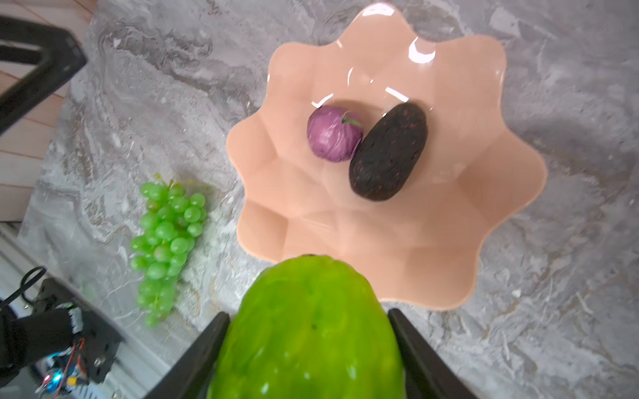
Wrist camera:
[request] If both were identical tools, which would look smaller to this wrist camera, the bumpy lime-green fruit seen at (311,344) or the blackish avocado seen at (384,160)? Answer in JSON.
[reply] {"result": "the blackish avocado"}
[request] Turn the image upside down: which of the bumpy lime-green fruit seen at (311,344) or the blackish avocado seen at (384,160) would now appear higher? Answer in JSON.
[reply] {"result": "the bumpy lime-green fruit"}
[request] Flicking between left and right images of a stereo camera here, which would appear to jump less: the bumpy lime-green fruit seen at (311,344) or the blackish avocado seen at (384,160)? Answer in JSON.
[reply] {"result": "the blackish avocado"}
